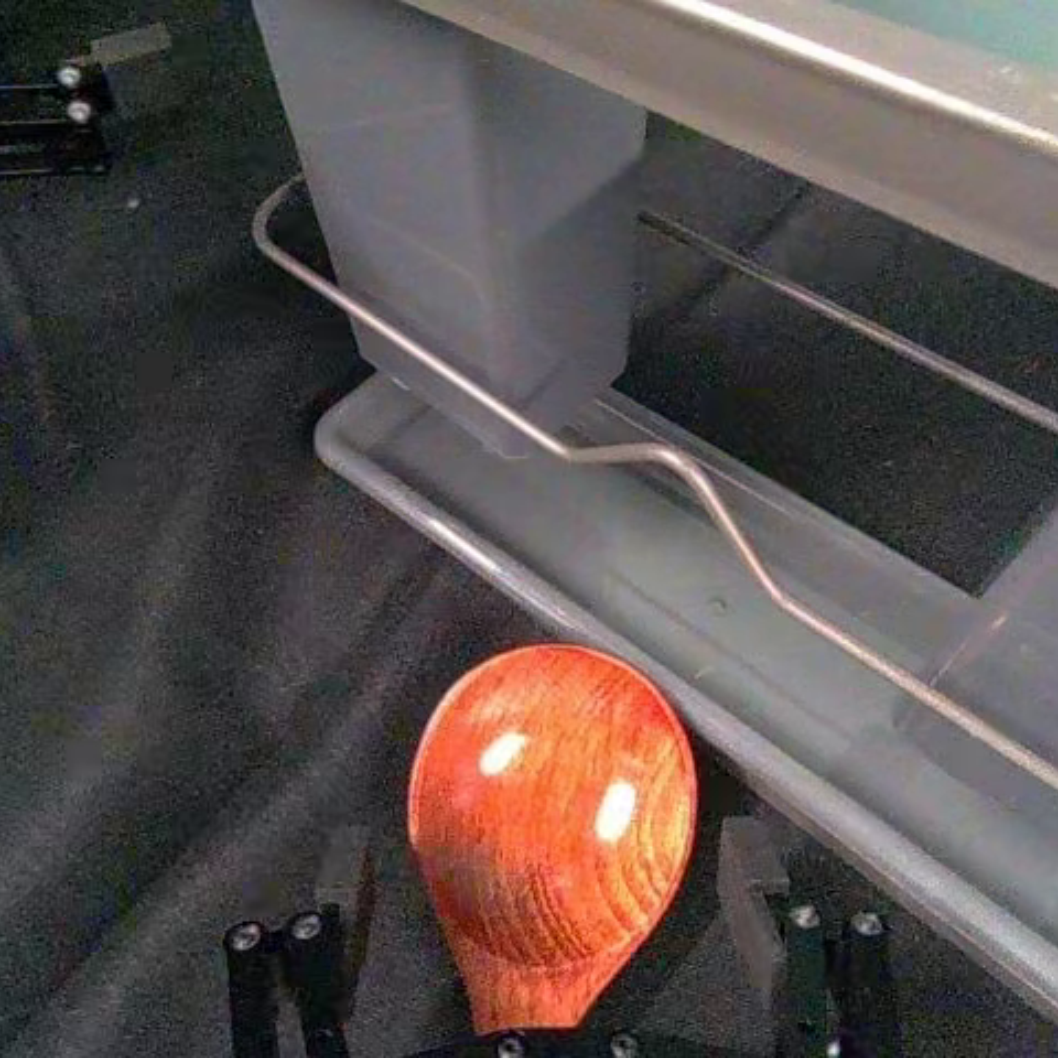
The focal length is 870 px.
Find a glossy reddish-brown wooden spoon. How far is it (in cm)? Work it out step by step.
Location: (556, 770)
Edges: (501, 655), (613, 976)
Span in pixels = sqrt((613 - 501)**2 + (976 - 655)**2) = 340 px
Physical span ~ 6.8 cm
Depth = focal length * physical span / span in pixels = 870 * 6.8 / 340 = 17.4 cm
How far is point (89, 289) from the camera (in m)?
0.30
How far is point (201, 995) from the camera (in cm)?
19.0
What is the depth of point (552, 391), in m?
0.19
